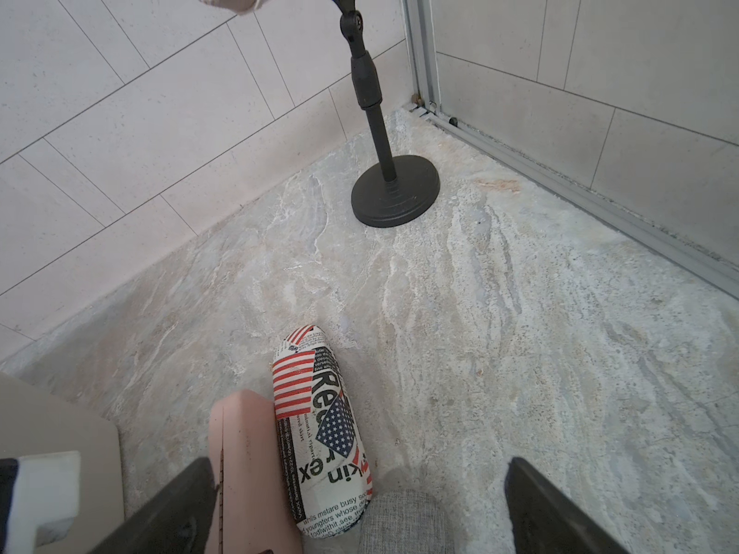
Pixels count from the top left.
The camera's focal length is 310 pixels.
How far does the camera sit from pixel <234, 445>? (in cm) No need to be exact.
around 20 centimetres

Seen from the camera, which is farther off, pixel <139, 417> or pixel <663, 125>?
pixel <139, 417>

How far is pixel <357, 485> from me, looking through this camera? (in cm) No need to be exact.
around 20 centimetres

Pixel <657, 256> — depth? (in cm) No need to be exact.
around 27 centimetres

